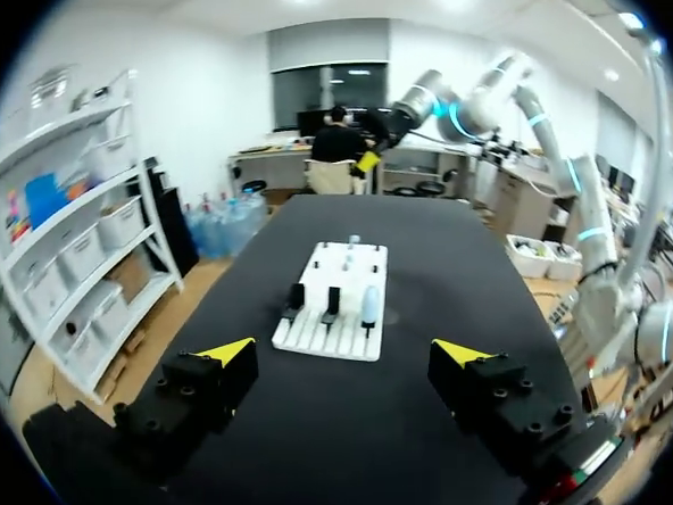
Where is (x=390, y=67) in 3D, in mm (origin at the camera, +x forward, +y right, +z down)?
(2240, 645, -2272)

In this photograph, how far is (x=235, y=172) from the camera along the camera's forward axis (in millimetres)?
2400

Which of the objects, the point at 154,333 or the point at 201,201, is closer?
the point at 154,333

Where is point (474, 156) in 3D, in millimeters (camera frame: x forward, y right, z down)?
(2054, 1433, -1009)

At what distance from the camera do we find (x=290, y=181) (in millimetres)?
3078

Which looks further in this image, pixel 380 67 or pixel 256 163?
pixel 256 163

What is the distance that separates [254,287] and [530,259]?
182.3 centimetres

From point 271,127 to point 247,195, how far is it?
5.391 feet

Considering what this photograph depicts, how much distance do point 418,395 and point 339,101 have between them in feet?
10.76

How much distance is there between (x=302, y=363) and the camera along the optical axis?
304 millimetres

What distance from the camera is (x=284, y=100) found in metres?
2.82

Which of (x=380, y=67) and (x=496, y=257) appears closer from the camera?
(x=496, y=257)

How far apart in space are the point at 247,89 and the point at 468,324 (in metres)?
3.49

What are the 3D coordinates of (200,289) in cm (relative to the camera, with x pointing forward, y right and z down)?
(158.7, -102.6, 27.5)

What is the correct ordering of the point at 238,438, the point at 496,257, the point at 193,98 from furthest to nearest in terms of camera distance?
the point at 193,98, the point at 496,257, the point at 238,438

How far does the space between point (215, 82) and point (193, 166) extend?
1052 mm

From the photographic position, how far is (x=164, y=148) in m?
1.59

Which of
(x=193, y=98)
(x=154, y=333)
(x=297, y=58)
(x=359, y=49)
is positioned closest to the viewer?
(x=154, y=333)

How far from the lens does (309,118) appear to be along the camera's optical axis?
103.40 inches

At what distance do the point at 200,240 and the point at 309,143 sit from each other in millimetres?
1572

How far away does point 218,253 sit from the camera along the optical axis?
1.86 m

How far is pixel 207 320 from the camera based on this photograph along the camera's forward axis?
372 mm

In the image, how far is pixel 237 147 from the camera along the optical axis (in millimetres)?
2667
